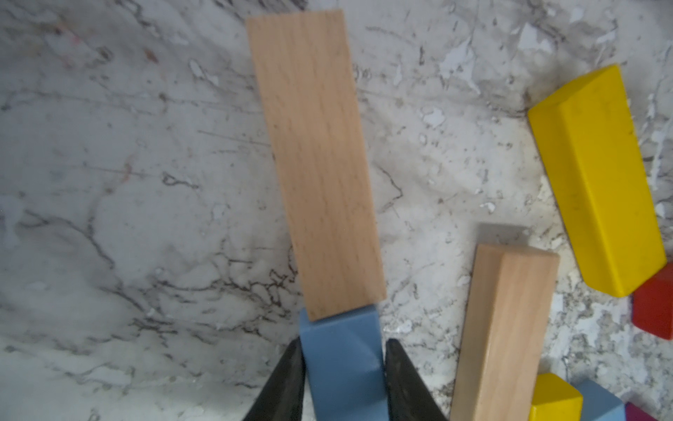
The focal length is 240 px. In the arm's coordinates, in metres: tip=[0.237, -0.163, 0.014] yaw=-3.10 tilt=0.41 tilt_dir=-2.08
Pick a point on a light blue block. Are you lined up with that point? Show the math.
Light blue block: at (338, 382)
Going straight down, the gripper lands at: (340, 348)
Gap right in the picture ≈ -0.003 m
Gap up in the picture ≈ -0.003 m
Picture right, in the arm's axes = (cos(yaw), sin(yaw)) = (cos(-3.10), sin(-3.10)) = (-0.999, -0.042)
Picture up, in the arm's axes = (-sin(yaw), cos(yaw)) = (0.042, -0.999)
Move = gap right · picture right + gap up · picture up = -0.003 · (-0.999, -0.042) + (-0.003) · (0.042, -0.999) = (0.003, 0.003) m
Goal = tip + move = (0.237, -0.163) + (0.003, 0.003) = (0.240, -0.160) m
Distance to move = √(0.003² + 0.003²) = 0.004 m
Lined up (within 0.02 m)? 0.004 < 0.02, so yes
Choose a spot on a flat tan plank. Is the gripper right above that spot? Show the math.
Flat tan plank: at (316, 164)
Going straight down, the gripper lands at: (340, 348)
Gap right in the picture ≈ -0.009 m
Gap up in the picture ≈ 0.067 m
Picture right, in the arm's axes = (cos(yaw), sin(yaw)) = (cos(-3.10), sin(-3.10)) = (-0.999, -0.042)
Picture up, in the arm's axes = (-sin(yaw), cos(yaw)) = (0.042, -0.999)
Move = gap right · picture right + gap up · picture up = -0.009 · (-0.999, -0.042) + 0.067 · (0.042, -0.999) = (0.012, -0.067) m
Goal = tip + move = (0.237, -0.163) + (0.012, -0.067) = (0.249, -0.230) m
Distance to move = √(0.012² + (-0.067)²) = 0.068 m
Lined up (within 0.02 m)? 0.068 ≥ 0.02, so no
